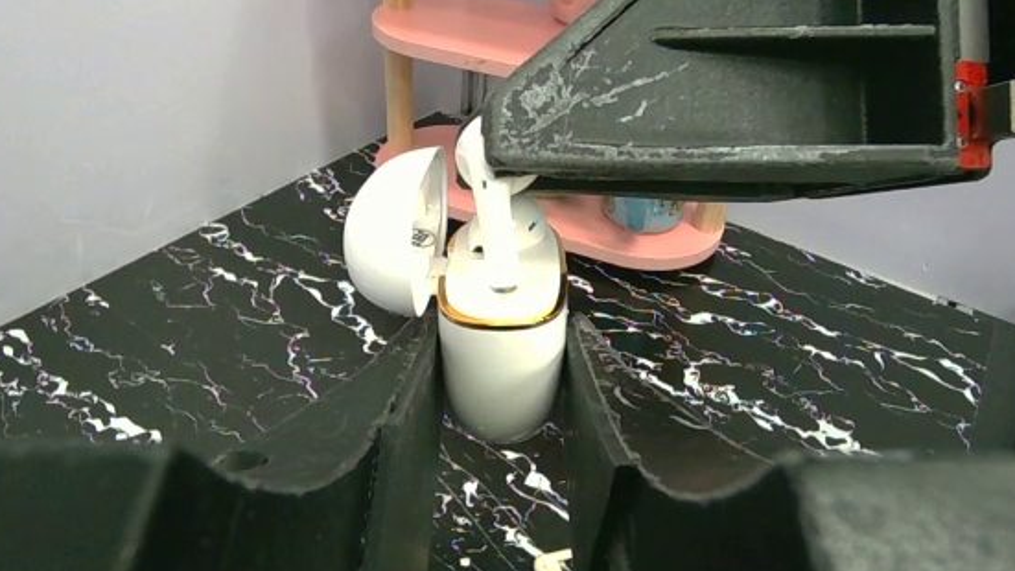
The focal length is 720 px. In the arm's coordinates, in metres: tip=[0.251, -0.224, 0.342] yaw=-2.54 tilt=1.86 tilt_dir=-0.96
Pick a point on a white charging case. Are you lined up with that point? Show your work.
White charging case: at (503, 354)
Where the gripper would land if lowered straight down: (499, 333)
Offset right in the image ≈ 0.000 m
Offset up in the image ≈ -0.026 m
Image right, in the arm's axes = (cos(yaw), sin(yaw)) = (cos(-2.54), sin(-2.54)) = (-0.824, -0.566)
Image up, in the arm's axes = (-sin(yaw), cos(yaw)) = (0.566, -0.824)
Move = offset right · image right + offset up · image up = 0.000 · (-0.824, -0.566) + (-0.026) · (0.566, -0.824) = (-0.015, 0.021) m
Goal = tip + move = (0.251, -0.224) + (-0.015, 0.021) = (0.236, -0.203) m
Distance to move = √((-0.015)² + 0.021²) = 0.026 m
Lined up (within 0.02 m)? 0.026 ≥ 0.02, so no
